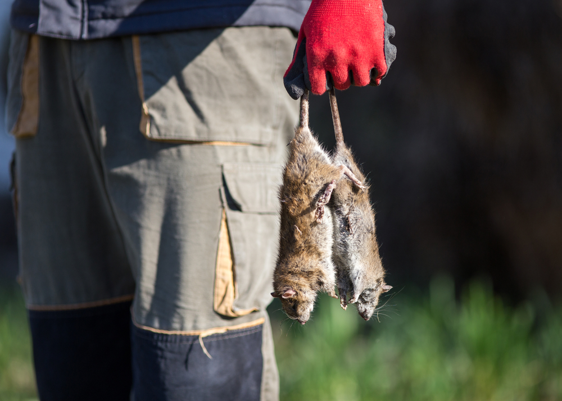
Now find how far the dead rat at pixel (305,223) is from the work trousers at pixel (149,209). 26.6 centimeters
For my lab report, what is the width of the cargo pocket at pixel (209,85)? 18.4 centimeters
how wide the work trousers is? 34.8 centimeters
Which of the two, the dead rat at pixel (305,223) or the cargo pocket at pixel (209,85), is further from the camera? the cargo pocket
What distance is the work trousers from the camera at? 100.2 centimeters
